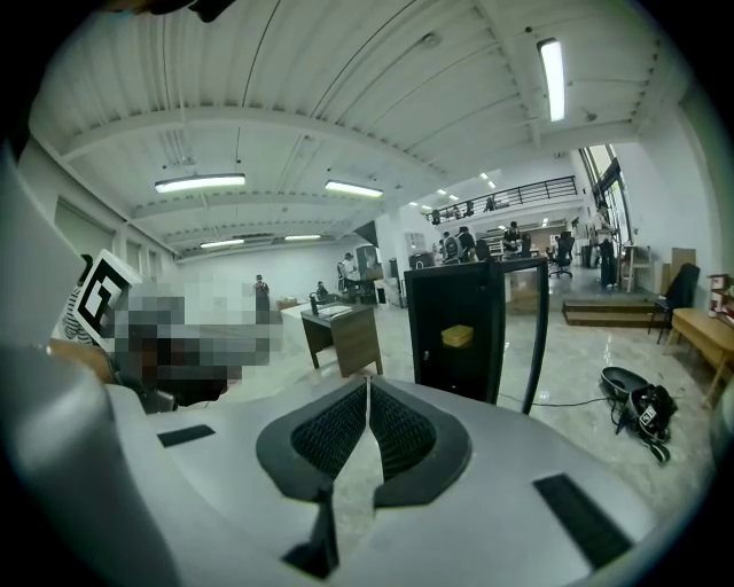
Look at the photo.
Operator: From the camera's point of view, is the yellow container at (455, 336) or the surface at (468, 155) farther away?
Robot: the surface at (468, 155)
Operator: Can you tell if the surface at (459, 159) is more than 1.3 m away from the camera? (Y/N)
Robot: Y
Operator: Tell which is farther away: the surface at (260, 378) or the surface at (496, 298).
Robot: the surface at (260, 378)
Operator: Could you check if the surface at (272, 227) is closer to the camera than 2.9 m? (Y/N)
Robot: N
